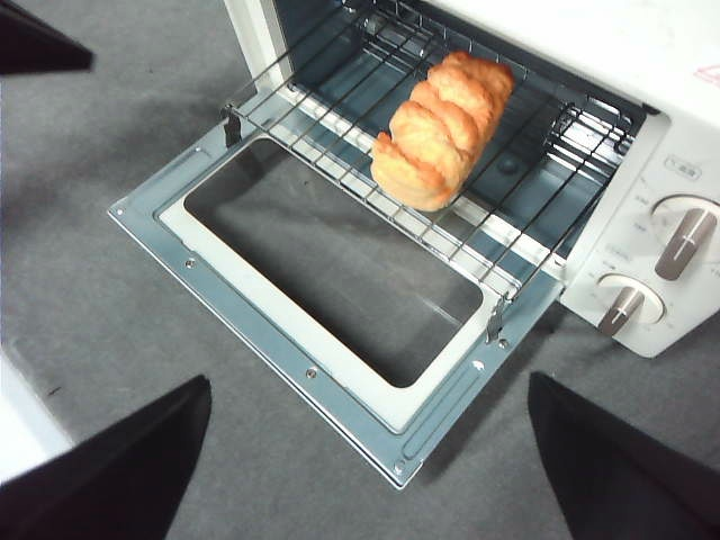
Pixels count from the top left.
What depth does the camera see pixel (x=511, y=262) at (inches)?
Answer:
13.8 in
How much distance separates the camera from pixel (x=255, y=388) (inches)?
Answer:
14.1 in
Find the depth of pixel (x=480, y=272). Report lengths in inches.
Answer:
14.3 in
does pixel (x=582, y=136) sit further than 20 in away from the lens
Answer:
No
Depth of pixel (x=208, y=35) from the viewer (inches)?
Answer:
21.0 in
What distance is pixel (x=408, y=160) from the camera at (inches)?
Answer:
12.2 in
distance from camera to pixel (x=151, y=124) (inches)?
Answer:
18.9 in
